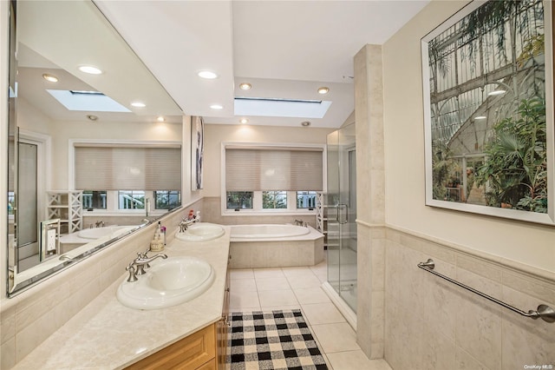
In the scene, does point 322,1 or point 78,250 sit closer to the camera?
point 78,250

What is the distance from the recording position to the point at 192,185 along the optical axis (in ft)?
11.3

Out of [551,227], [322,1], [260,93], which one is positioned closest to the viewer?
[551,227]

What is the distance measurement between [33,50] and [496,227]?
79.1 inches

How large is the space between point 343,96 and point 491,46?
2548mm

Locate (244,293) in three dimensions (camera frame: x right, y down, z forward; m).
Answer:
(-0.42, 1.37, 3.04)

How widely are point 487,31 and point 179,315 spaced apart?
6.20ft

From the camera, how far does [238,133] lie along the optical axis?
15.0 ft

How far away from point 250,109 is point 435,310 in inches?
147

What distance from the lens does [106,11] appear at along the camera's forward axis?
1263 millimetres

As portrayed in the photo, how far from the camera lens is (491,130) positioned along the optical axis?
1.07 metres

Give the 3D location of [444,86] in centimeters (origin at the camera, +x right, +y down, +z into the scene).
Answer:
(93, -55, 134)

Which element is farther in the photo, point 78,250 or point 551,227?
point 78,250

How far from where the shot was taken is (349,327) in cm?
234

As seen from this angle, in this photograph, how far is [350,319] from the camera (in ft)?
7.81

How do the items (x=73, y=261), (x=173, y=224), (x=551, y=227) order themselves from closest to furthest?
(x=551, y=227) < (x=73, y=261) < (x=173, y=224)

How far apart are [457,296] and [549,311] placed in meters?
0.42

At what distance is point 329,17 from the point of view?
157 cm

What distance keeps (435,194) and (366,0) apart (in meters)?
1.22

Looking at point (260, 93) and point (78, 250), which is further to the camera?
point (260, 93)

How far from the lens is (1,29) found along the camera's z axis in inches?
28.2

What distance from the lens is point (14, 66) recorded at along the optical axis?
2.49 feet

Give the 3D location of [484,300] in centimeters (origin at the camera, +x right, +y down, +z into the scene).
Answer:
(99, 56, 115)
